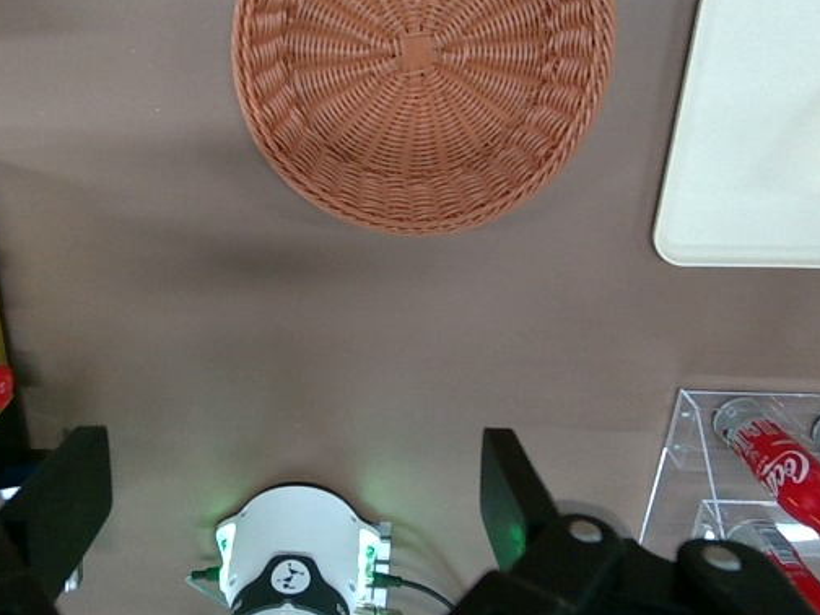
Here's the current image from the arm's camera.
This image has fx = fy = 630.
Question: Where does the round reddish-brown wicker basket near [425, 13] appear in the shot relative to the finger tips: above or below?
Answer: above

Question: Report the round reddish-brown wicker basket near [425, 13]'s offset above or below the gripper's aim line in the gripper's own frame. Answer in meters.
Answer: up: 0.171 m

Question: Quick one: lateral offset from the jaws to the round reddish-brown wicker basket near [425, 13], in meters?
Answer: right: 0.077 m

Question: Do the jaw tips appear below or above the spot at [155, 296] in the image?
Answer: below

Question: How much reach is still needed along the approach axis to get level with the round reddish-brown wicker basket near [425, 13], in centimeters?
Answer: 38.2 cm

